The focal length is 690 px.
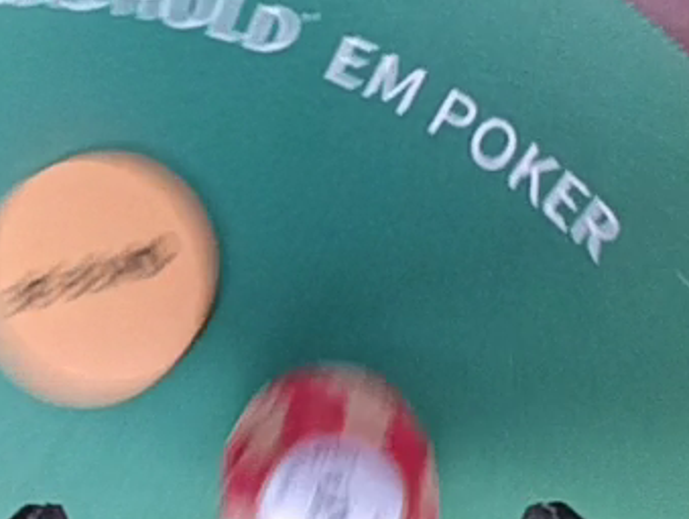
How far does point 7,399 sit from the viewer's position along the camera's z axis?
134mm

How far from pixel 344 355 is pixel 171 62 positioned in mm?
71

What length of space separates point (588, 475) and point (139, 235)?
10.9 centimetres

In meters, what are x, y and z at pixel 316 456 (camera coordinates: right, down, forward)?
(-0.005, 0.035, 0.120)

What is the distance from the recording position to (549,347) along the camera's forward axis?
5.57 inches

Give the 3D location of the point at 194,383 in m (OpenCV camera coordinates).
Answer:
(-0.030, 0.025, 0.137)

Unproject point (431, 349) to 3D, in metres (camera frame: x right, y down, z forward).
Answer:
(0.018, 0.018, 0.140)

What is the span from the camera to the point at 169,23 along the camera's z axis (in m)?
0.138

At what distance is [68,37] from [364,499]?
0.370 feet

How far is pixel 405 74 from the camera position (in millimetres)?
141

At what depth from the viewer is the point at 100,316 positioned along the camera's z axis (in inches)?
5.30

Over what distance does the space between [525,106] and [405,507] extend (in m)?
0.085

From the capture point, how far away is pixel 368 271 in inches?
5.49

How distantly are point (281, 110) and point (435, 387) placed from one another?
0.213ft

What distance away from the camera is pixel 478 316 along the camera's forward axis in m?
0.141

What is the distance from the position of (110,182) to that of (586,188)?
100mm

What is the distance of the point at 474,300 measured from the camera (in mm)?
141

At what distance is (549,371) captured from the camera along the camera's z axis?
5.57 inches
